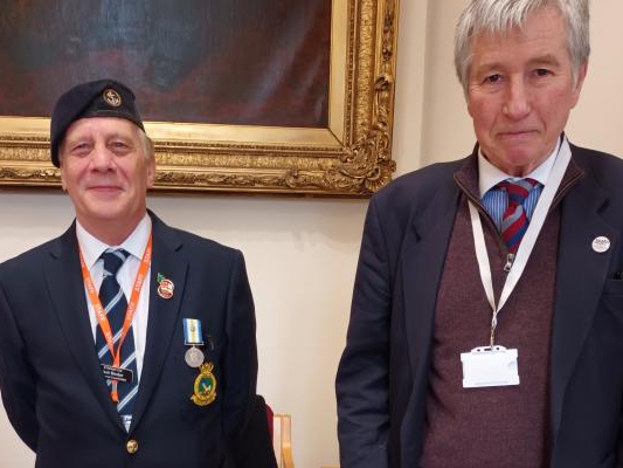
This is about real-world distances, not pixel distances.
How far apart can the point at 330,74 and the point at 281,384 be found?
145 centimetres

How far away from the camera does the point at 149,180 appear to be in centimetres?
140

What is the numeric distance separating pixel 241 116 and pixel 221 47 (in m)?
0.29

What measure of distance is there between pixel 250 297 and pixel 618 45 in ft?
4.14

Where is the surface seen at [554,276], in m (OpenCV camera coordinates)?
(0.49, 0.09, 1.04)

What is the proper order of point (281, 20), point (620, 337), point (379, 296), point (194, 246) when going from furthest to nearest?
point (281, 20) > point (194, 246) > point (379, 296) > point (620, 337)

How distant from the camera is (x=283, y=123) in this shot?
7.18ft

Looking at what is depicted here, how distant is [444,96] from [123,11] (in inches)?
54.7

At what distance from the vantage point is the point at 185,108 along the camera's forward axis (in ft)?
7.00

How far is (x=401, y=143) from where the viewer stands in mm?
2366

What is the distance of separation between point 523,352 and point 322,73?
1.52m

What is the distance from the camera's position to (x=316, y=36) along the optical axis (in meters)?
2.16

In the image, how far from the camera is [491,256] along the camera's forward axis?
1.09 m

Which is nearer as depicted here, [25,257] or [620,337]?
[620,337]

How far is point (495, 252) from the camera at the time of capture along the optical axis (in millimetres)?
1087

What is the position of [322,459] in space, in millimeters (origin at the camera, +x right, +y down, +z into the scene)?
(52, 1114, 2522)

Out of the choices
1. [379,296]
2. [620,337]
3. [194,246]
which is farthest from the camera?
[194,246]

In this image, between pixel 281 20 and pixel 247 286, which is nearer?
pixel 247 286

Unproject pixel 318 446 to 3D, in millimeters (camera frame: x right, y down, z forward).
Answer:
(34, 1047, 2513)

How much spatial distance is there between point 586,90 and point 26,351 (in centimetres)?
178

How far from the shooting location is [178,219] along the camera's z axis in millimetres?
2267

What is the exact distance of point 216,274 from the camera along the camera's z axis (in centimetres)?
141

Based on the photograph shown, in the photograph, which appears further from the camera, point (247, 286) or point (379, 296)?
point (247, 286)
